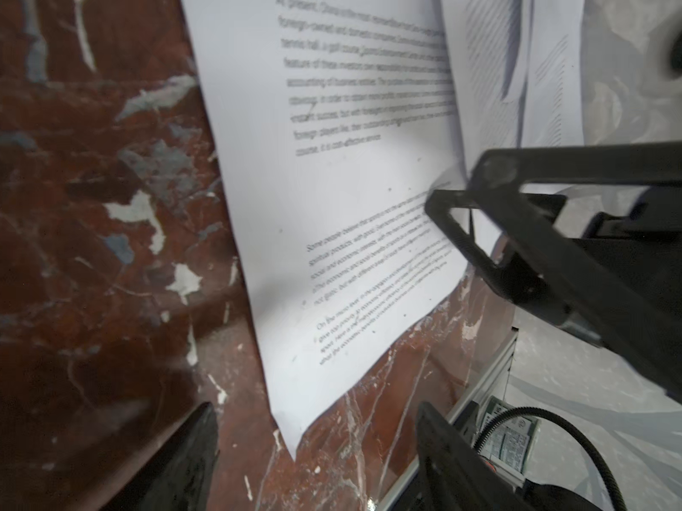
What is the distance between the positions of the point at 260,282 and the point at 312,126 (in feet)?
0.197

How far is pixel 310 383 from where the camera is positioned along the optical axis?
142 mm

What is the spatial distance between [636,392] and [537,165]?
1.874 ft

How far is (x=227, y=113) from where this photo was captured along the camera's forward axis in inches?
3.35

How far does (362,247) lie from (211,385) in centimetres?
9.1

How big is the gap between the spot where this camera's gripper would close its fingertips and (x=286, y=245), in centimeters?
5.9

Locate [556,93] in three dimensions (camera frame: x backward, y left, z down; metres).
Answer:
(-0.389, -0.268, -0.191)

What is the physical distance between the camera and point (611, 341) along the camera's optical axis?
0.296ft

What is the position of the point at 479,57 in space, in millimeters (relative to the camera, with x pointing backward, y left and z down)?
(-207, -94, -128)

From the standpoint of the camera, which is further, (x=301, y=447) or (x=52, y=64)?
(x=301, y=447)

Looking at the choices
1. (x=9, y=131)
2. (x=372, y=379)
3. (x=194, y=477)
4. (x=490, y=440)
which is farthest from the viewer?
(x=490, y=440)

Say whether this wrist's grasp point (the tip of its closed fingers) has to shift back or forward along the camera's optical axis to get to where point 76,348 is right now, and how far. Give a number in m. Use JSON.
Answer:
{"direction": "back", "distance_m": 0.026}

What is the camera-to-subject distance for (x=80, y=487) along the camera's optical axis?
0.245ft

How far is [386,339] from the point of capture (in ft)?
0.631

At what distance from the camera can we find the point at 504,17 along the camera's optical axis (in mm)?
226

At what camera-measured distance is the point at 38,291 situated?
60mm

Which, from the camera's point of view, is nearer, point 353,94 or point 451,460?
point 451,460

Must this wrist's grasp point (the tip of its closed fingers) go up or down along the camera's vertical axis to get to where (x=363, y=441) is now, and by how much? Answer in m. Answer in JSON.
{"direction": "down", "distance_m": 0.068}

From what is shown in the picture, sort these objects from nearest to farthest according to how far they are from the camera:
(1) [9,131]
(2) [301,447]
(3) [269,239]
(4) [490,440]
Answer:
(1) [9,131]
(3) [269,239]
(2) [301,447]
(4) [490,440]

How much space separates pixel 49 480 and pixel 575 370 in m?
0.648

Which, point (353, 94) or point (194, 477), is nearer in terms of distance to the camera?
point (194, 477)

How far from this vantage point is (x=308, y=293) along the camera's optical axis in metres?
0.128

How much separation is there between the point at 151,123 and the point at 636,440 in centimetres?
70.6

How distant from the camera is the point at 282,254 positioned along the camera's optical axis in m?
0.112

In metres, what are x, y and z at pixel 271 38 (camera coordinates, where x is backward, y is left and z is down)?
(-0.091, 0.023, -0.066)

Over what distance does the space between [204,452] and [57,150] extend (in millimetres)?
84

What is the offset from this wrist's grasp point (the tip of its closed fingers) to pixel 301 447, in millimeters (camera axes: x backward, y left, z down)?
(-54, 11, 43)
